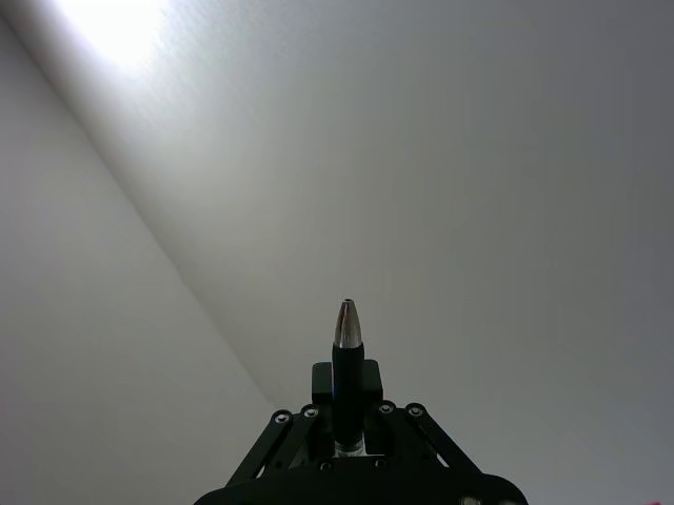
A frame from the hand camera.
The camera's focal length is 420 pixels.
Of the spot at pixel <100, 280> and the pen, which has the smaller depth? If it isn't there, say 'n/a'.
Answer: the pen
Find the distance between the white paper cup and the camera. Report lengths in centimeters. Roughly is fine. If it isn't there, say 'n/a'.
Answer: n/a
